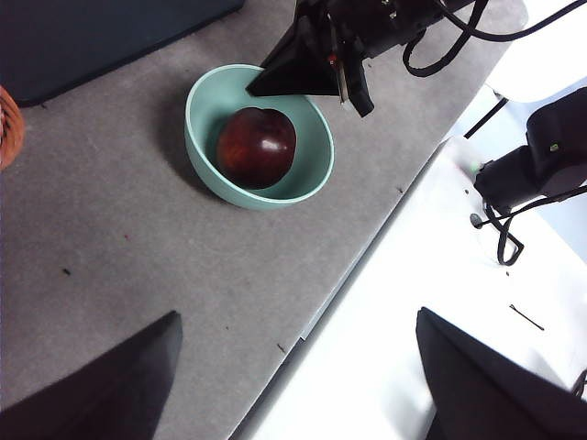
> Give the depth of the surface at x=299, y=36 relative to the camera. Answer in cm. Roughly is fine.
Roughly 31 cm.
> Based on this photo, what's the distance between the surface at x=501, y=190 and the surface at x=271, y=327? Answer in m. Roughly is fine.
My estimate is 0.32 m.
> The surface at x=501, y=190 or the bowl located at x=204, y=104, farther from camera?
It would be the surface at x=501, y=190.
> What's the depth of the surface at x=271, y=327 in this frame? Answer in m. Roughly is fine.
It's roughly 0.32 m from the lens.
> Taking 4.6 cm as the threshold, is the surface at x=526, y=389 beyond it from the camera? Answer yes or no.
yes
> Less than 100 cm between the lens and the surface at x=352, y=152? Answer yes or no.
yes
